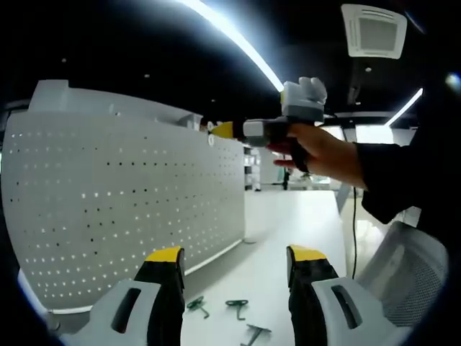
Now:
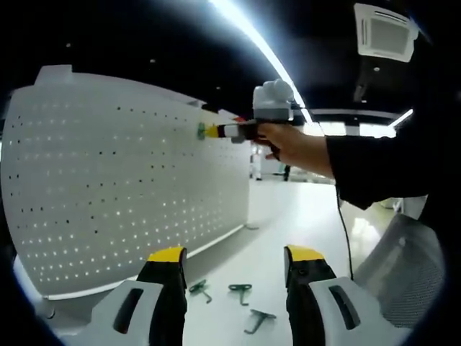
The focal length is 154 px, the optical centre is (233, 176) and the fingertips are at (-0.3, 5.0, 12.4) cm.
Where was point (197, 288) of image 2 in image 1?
[195, 304]
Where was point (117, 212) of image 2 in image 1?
[115, 234]
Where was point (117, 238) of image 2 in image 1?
[116, 259]
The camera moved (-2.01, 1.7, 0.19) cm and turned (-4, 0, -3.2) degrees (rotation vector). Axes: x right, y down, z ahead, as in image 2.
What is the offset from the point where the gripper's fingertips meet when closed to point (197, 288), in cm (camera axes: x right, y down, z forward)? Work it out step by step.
In image 1: (195, 304)
Lens distortion: too large to triangulate
Depth ≈ 22.7 cm
Right of the camera ≈ -6.7 cm
Down from the camera ≈ 21.1 cm
From the fingertips = (right, down, depth) − fingertips = (-6.7, 21.1, 22.7) − (-0.3, 5.0, 12.4) = (-6.4, 16.1, 10.3) cm
Between the fingers? no
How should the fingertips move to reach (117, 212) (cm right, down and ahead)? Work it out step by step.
In image 1: (115, 234)
Lens distortion: too large to triangulate
Depth ≈ 20.4 cm
Right of the camera ≈ -20.2 cm
Down from the camera ≈ 6.2 cm
From the fingertips = (right, down, depth) − fingertips = (-20.2, 6.2, 20.4) − (-0.3, 5.0, 12.4) = (-19.9, 1.2, 8.0) cm
Between the fingers? no
